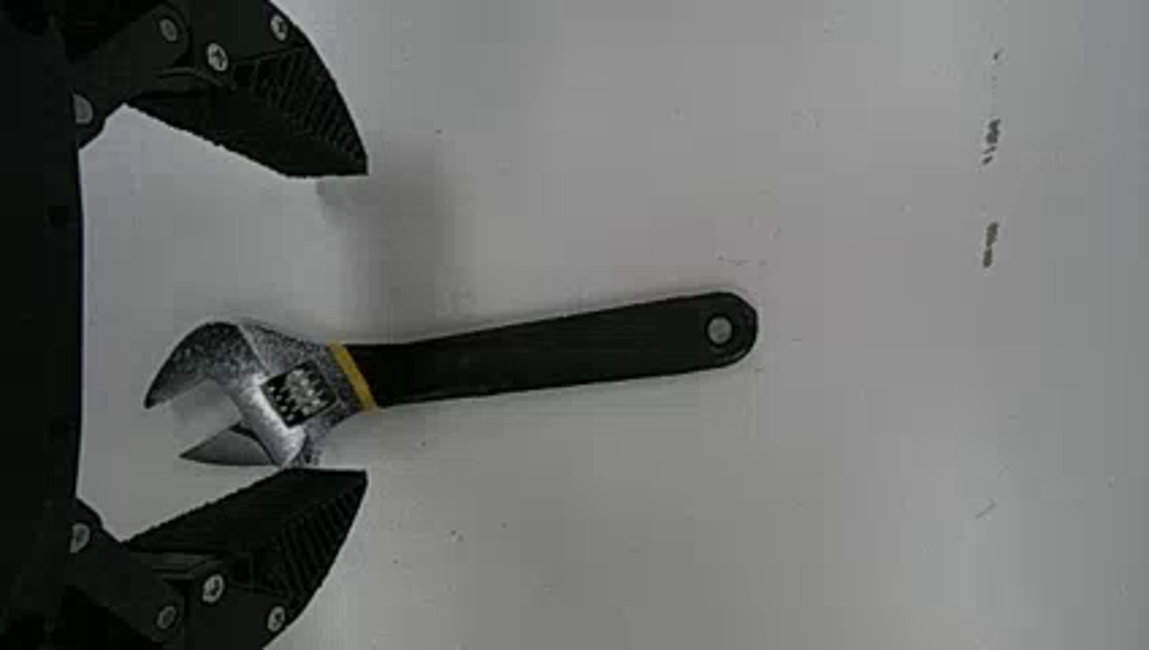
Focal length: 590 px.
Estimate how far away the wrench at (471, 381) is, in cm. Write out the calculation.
Physical span ~ 18.1 cm
Endpoints: (147, 400), (720, 367)
Span in the image = sqrt((720 - 147)**2 + (400 - 367)**2) = 574 px
Depth = focal length * physical span / span in the image = 590 * 18.1 / 574 = 18.6 cm
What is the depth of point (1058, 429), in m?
0.217
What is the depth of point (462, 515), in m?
0.198
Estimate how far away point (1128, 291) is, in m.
0.216
